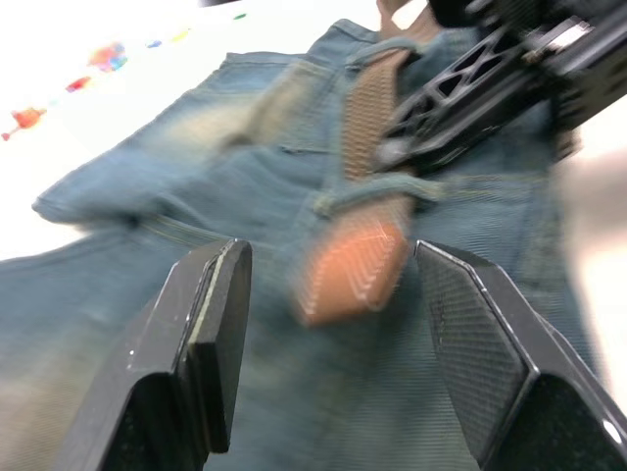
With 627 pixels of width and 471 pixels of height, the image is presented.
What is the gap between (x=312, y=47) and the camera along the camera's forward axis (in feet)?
1.15

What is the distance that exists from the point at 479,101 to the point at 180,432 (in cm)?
14.8

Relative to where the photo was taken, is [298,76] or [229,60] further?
[229,60]

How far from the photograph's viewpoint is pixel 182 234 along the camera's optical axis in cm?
22.5

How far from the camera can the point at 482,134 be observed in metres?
0.16

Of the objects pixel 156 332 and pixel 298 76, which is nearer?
pixel 156 332

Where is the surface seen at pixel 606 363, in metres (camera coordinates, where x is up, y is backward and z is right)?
(-0.040, -0.121, 0.094)

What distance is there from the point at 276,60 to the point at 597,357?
15.94 inches

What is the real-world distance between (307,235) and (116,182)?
19.7 cm

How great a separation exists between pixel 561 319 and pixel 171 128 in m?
0.36

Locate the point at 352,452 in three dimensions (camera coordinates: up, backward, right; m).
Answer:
(-0.067, -0.119, 0.013)

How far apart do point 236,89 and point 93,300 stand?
0.27m

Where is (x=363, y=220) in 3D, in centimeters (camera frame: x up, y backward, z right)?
(0.6, -15.0, 2.0)

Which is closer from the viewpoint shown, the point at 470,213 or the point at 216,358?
the point at 216,358

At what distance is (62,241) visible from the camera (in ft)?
0.91

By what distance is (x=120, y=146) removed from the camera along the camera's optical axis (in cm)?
36.7

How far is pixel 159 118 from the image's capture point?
40.3 centimetres

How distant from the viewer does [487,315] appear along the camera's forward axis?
0.07 meters

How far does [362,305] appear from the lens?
125 millimetres

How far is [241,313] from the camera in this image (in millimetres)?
89

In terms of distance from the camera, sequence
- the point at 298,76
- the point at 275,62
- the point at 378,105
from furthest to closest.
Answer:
the point at 275,62 → the point at 298,76 → the point at 378,105

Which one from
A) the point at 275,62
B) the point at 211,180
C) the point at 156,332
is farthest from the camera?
the point at 275,62

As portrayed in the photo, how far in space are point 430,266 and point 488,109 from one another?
8.0cm
